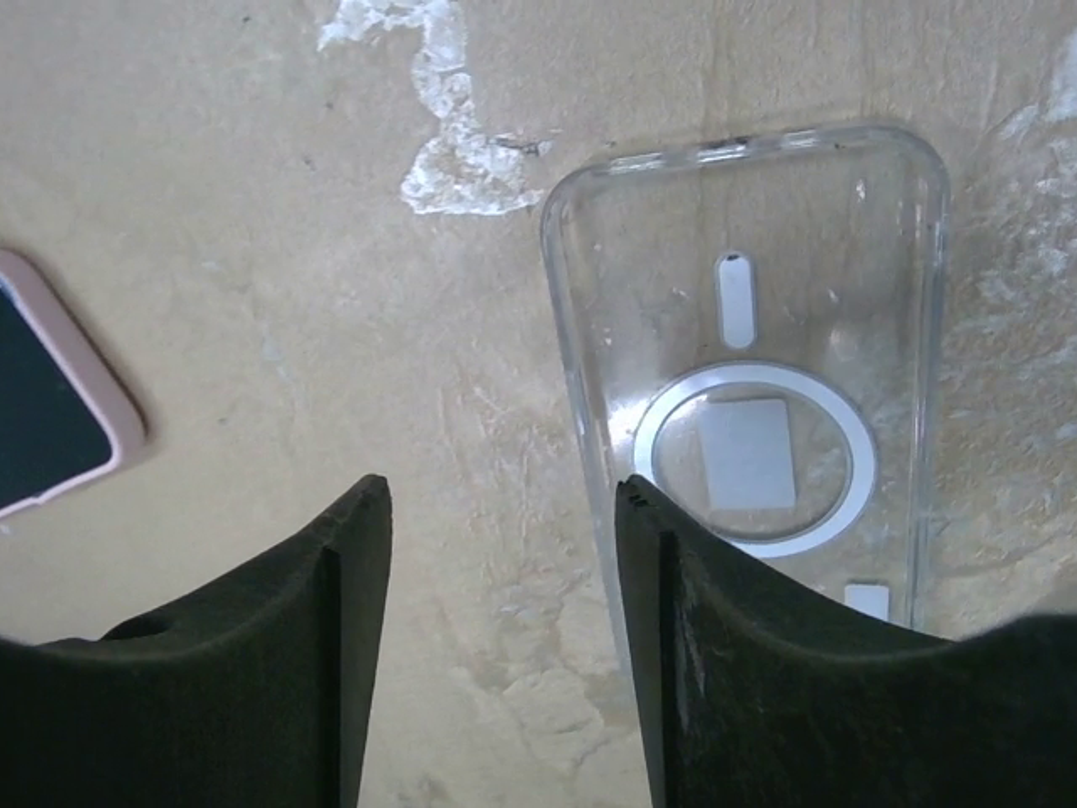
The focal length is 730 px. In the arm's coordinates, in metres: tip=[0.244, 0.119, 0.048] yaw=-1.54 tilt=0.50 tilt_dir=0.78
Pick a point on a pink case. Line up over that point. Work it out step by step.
Pink case: pixel (64, 340)
Spot straight below the gripper: (563, 397)
Gap right in the picture ≈ -0.153 m
Gap up in the picture ≈ -0.003 m
Picture right, in the arm's axes = (cos(yaw), sin(yaw)) = (cos(-1.54), sin(-1.54)) = (0.031, -1.000)
Picture up, in the arm's axes = (-sin(yaw), cos(yaw)) = (1.000, 0.031)
Move = gap right × picture right + gap up × picture up = -0.153 × (0.031, -1.000) + (-0.003) × (1.000, 0.031) = (-0.008, 0.153) m
Goal = tip + move = (0.244, 0.119) + (-0.008, 0.153) = (0.236, 0.272) m
Length of the move = √((-0.008)² + 0.153²) = 0.153 m
Lined up to begin with (within 0.02 m)? 0.153 ≥ 0.02, so no
